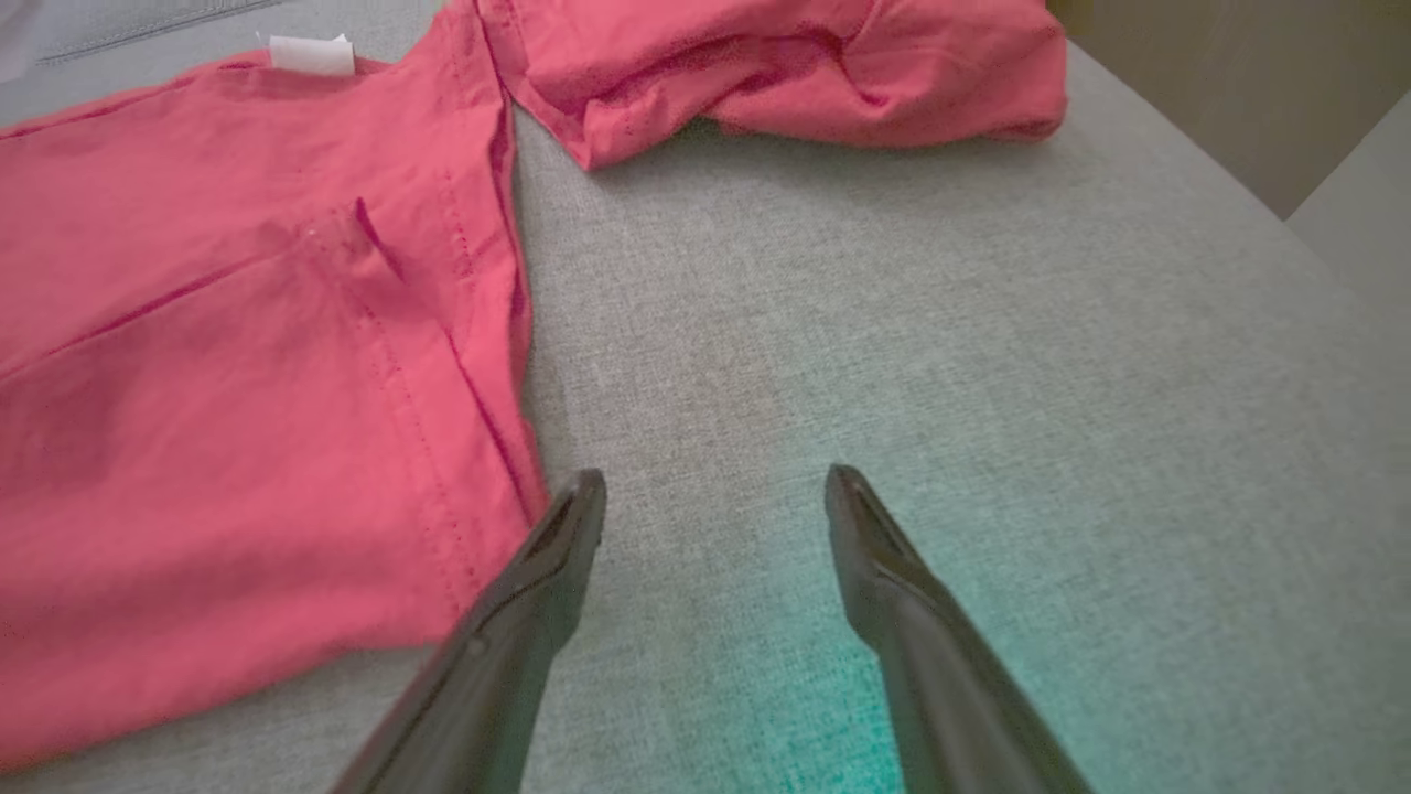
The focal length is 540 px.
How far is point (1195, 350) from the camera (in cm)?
13.9
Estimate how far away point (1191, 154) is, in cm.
17.8
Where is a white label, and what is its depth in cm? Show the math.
Location: (313, 52)
Opposite edges: (270, 56), (355, 56)
Apparent size = 355 - 270 = 85 px
True size ~ 2.8 cm
Depth = focal length * true size / apparent size = 540 * 2.8 / 85 = 17.8 cm
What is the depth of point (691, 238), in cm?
15.0
